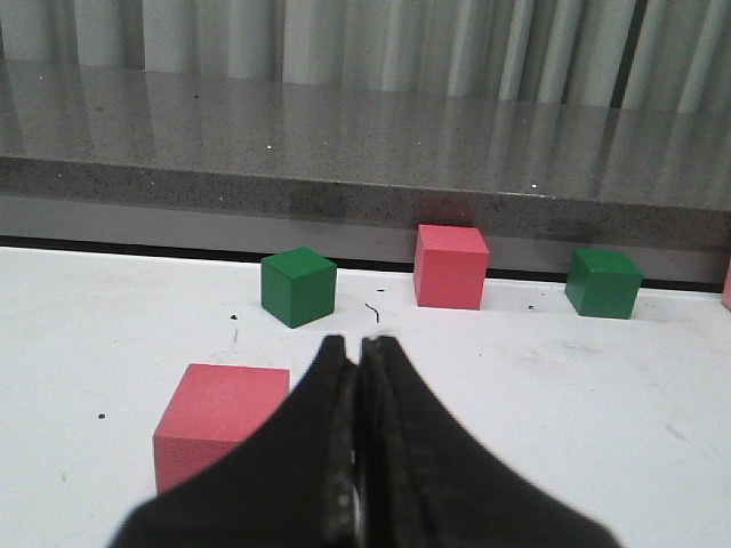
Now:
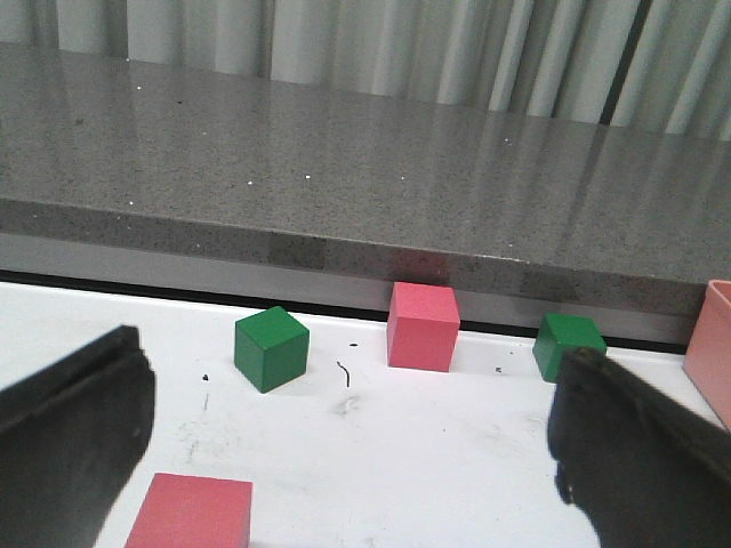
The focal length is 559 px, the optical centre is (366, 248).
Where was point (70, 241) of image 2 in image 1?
[94, 201]
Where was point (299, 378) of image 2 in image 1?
[328, 316]
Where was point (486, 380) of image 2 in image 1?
[519, 316]
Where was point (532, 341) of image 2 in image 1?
[563, 285]
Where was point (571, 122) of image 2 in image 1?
[582, 106]
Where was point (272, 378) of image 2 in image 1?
[301, 314]
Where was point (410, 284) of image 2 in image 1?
[435, 226]
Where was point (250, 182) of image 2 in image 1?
[269, 146]
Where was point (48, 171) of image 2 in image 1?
[72, 140]
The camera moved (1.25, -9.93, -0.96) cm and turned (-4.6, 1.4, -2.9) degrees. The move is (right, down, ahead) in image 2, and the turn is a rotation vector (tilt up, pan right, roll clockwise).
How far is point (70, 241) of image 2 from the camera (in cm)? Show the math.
In image 1: (94, 201)
Lens distortion: small
With the camera's turn undone = (94, 201) rotated by (4.6, -1.4, 2.9) degrees = (78, 140)
Shift in y = 140 - 241 = -101 px
Pixels from centre = 140 - 248 = -108 px
Depth = (focal length * move down - pixels from centre * move ahead) / shift = (559 * (-9.93) - (-108) * (-0.96)) / (-101) = (-5550.87 - 103.68) / (-101) = -5654.55 / (-101) = 56.0 cm
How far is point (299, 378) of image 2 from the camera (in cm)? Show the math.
In image 1: (328, 316)
Lens distortion: small
With the camera's turn undone = (328, 316) rotated by (4.6, -1.4, 2.9) degrees = (312, 269)
Shift in y = 269 - 378 = -109 px
Pixels from centre = 269 - 248 = 21 px
Depth = (focal length * move down - pixels from centre * move ahead) / shift = (559 * (-9.93) - 21 * (-0.96)) / (-109) = (-5550.87 - (-20.16)) / (-109) = -5530.71 / (-109) = 50.7 cm
